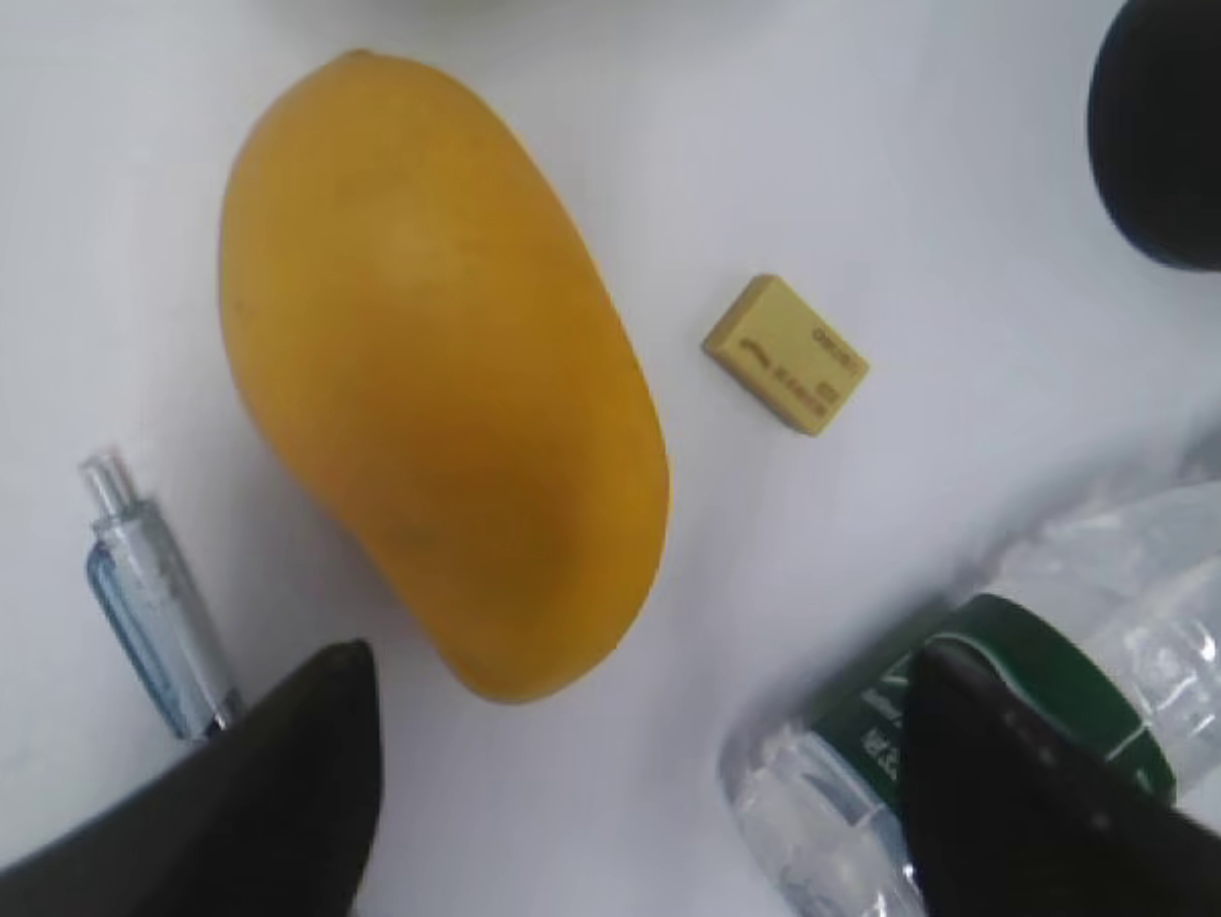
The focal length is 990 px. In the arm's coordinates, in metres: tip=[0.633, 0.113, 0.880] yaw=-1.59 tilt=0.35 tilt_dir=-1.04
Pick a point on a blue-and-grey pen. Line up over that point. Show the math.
Blue-and-grey pen: at (140, 579)
Going straight down, the gripper lands at: (541, 584)
Gap right in the picture ≈ -0.067 m
Gap up in the picture ≈ -0.006 m
Picture right, in the arm's axes = (cos(yaw), sin(yaw)) = (cos(-1.59), sin(-1.59)) = (-0.019, -1.000)
Picture up, in the arm's axes = (-sin(yaw), cos(yaw)) = (1.000, -0.019)
Move = gap right × picture right + gap up × picture up = -0.067 × (-0.019, -1.000) + (-0.006) × (1.000, -0.019) = (-0.005, 0.067) m
Target = tip + move = (0.633, 0.113) + (-0.005, 0.067) = (0.628, 0.180) m
Length of the move = √((-0.005)² + 0.067²) = 0.067 m
Lined up before moving (within 0.02 m)? 0.067 ≥ 0.02, so no
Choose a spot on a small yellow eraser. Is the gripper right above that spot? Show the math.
Small yellow eraser: at (771, 343)
Going straight down, the gripper lands at: (541, 584)
Gap right in the picture ≈ 0.061 m
Gap up in the picture ≈ 0.036 m
Picture right, in the arm's axes = (cos(yaw), sin(yaw)) = (cos(-1.59), sin(-1.59)) = (-0.019, -1.000)
Picture up, in the arm's axes = (-sin(yaw), cos(yaw)) = (1.000, -0.019)
Move = gap right × picture right + gap up × picture up = 0.061 × (-0.019, -1.000) + 0.036 × (1.000, -0.019) = (0.035, -0.062) m
Target = tip + move = (0.633, 0.113) + (0.035, -0.062) = (0.668, 0.051) m
Length of the move = √(0.035² + (-0.062)²) = 0.071 m
Lined up (within 0.02 m)? 0.071 ≥ 0.02, so no
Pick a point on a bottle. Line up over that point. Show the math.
Bottle: at (1118, 619)
Going straight down, the gripper lands at: (541, 584)
Gap right in the picture ≈ 0.128 m
Gap up in the picture ≈ -0.023 m
Picture right, in the arm's axes = (cos(yaw), sin(yaw)) = (cos(-1.59), sin(-1.59)) = (-0.019, -1.000)
Picture up, in the arm's axes = (-sin(yaw), cos(yaw)) = (1.000, -0.019)
Move = gap right × picture right + gap up × picture up = 0.128 × (-0.019, -1.000) + (-0.023) × (1.000, -0.019) = (-0.025, -0.128) m
Target = tip + move = (0.633, 0.113) + (-0.025, -0.128) = (0.608, -0.015) m
Length of the move = √((-0.025)² + (-0.128)²) = 0.130 m
Lined up before moving (within 0.02 m)? 0.130 ≥ 0.02, so no
